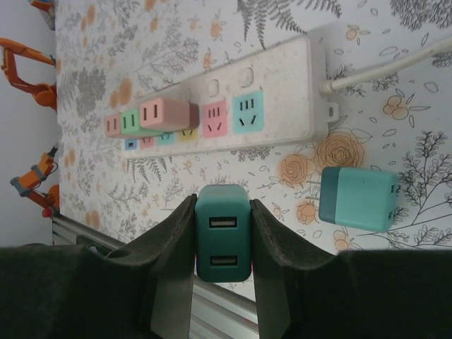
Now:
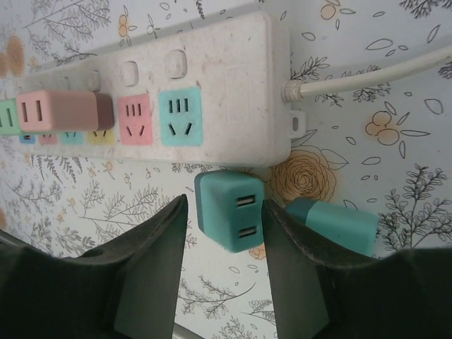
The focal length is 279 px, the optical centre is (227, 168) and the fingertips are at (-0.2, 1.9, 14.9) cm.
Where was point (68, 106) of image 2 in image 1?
[173, 108]
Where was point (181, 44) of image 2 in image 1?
[250, 64]
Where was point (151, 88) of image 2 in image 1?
[227, 95]
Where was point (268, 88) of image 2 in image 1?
[309, 84]
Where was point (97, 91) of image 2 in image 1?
[189, 102]
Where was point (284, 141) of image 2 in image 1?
[322, 122]
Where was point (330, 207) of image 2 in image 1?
[358, 171]
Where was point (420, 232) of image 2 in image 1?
[432, 182]
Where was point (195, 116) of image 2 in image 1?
[258, 110]
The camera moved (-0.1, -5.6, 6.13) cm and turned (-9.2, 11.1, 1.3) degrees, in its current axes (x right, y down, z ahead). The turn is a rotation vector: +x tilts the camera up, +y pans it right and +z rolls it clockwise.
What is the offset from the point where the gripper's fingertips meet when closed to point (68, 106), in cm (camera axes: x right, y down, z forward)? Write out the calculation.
In image 1: (173, 108)
Lens distortion: small
Without the rotation = (173, 108) rotated by (9.2, -11.1, -1.3) degrees = (107, 56)
Shift in y = 56 - 106 = -50 px
Pixels from centre = 56 - 168 = -112 px
Depth = (focal length * move down - pixels from centre * move ahead) / shift = (279 * (-5.6) - (-112) * 6.13) / (-50) = (-1562.4 - (-686.56)) / (-50) = -875.84 / (-50) = 17.5 cm
Right of the camera ~ -10.1 cm
Down from the camera ~ -4.0 cm
Offset = (right, down, depth) - fingertips = (-10.1, -4.0, 17.5) - (-0.2, 1.9, 14.9) = (-9.9, -5.9, 2.6) cm
Between the fingers? no
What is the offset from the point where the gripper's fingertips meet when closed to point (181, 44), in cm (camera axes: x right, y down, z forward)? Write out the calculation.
In image 1: (250, 64)
Lens distortion: small
Without the rotation = (250, 64) rotated by (9.2, -11.1, -1.3) degrees = (192, 9)
Shift in y = 9 - 44 = -35 px
Pixels from centre = 9 - 168 = -159 px
Depth = (focal length * move down - pixels from centre * move ahead) / shift = (279 * (-5.6) - (-159) * 6.13) / (-35) = (-1562.4 - (-974.67)) / (-35) = -587.73 / (-35) = 16.8 cm
Right of the camera = (x - centre x) * depth / focal length = (181 - 227) * 16.8 / 279 = -2.8 cm
Down from the camera = (y - centre y) * depth / focal length = (44 - 168) * 16.8 / 279 = -7.5 cm
Offset = (right, down, depth) - fingertips = (-2.8, -7.5, 16.8) - (-0.2, 1.9, 14.9) = (-2.6, -9.4, 1.9) cm
Between the fingers? no
